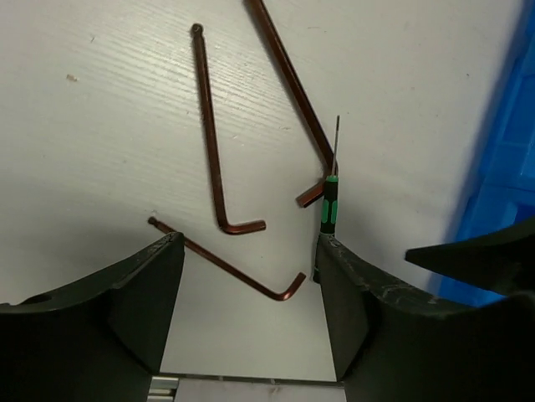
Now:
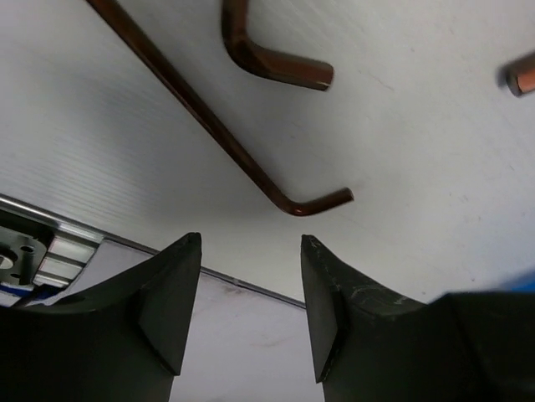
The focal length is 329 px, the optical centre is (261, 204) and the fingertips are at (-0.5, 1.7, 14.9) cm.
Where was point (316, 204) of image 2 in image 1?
[291, 288]
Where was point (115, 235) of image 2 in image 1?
[185, 372]
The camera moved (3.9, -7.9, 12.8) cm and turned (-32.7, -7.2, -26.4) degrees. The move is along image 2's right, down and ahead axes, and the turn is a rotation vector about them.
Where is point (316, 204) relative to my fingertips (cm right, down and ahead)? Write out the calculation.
Same point in image 1: (291, 288)
Lens distortion: small
Corrected for the turn = (291, 288) rotated by (32.7, 7.2, 26.4) degrees = (336, 116)
Parallax in y = 116 - 204 = -88 px
Pixels from centre = 116 - 204 = -88 px
Depth = (focal length × move down - pixels from centre × move ahead) / parallax = (329 × (-7.9) - (-88) × 12.8) / (-88) = (-2599.1 - (-1126.4)) / (-88) = -1472.7 / (-88) = 16.7 cm
Right of the camera = (x - centre x) × depth / focal length = (316 - 261) × 16.7 / 329 = 2.8 cm
Down from the camera = (y - centre y) × depth / focal length = (204 - 204) × 16.7 / 329 = 0.0 cm
From the fingertips = (right, down, depth) - fingertips = (2.8, 0.0, 16.7) - (-0.5, 1.7, 14.9) = (3.3, -1.7, 1.8) cm
Is that point where the fingertips would close? no
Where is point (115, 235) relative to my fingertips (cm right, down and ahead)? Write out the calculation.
Same point in image 1: (185, 372)
Lens distortion: small
Corrected for the turn = (185, 372) rotated by (32.7, 7.2, 26.4) degrees = (213, 140)
Parallax in x = 213 - 115 = 98 px
Pixels from centre = 213 - 261 = -48 px
Depth = (focal length × move right - pixels from centre × move ahead) / parallax = (329 × 3.9 - (-48) × 12.8) / 98 = (1283.1 - (-614.4)) / 98 = 1897.5 / 98 = 19.4 cm
Right of the camera = (x - centre x) × depth / focal length = (115 - 261) × 19.4 / 329 = -8.6 cm
Down from the camera = (y - centre y) × depth / focal length = (235 - 204) × 19.4 / 329 = 1.8 cm
From the fingertips = (right, down, depth) - fingertips = (-8.6, 1.8, 19.4) - (-0.5, 1.7, 14.9) = (-8.1, 0.1, 4.5) cm
Is that point where the fingertips would close? no
